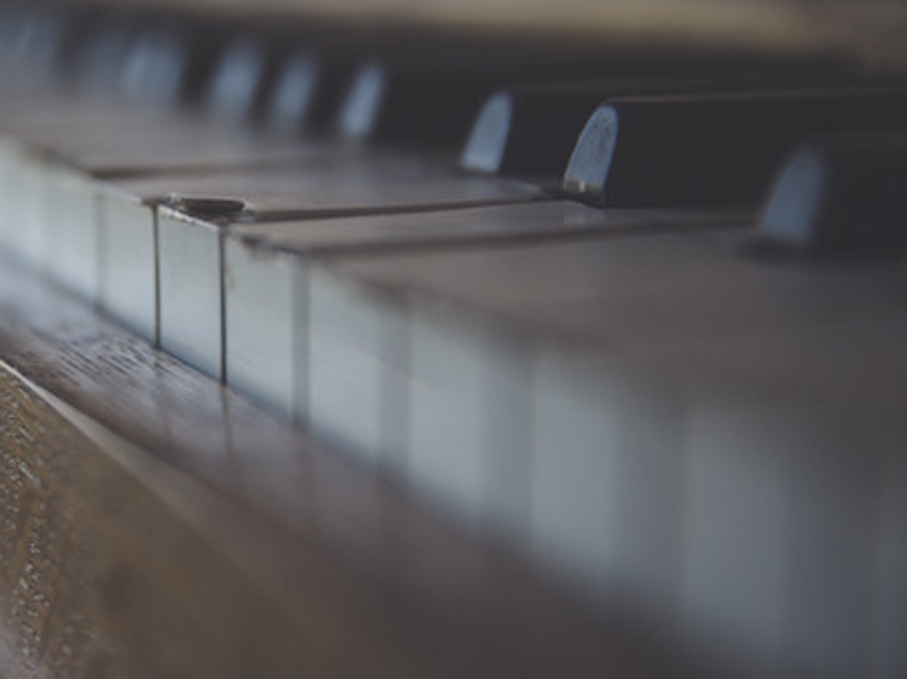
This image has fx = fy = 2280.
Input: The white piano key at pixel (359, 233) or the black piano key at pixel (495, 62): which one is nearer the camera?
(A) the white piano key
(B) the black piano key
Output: A
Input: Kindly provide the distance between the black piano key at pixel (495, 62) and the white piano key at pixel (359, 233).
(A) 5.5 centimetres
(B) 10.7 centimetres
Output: B
